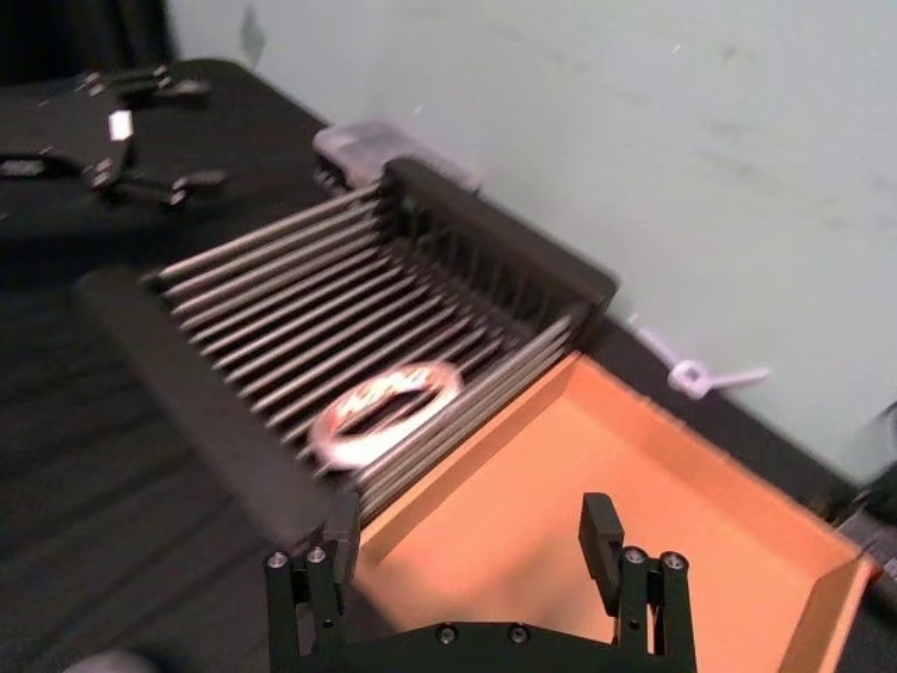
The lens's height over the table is 30.7 centimeters.
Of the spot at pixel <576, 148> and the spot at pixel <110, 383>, the spot at pixel <576, 148> is higher.
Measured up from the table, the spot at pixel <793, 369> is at 5.1 centimeters.
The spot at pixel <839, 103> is 21.0 centimeters above the table.
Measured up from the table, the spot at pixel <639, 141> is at 14.4 centimeters.
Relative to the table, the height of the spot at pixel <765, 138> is 17.9 centimeters.
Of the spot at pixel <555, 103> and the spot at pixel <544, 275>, the spot at pixel <544, 275> is lower.
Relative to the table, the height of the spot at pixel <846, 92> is 21.6 centimeters.
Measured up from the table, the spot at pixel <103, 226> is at 0.0 centimeters.
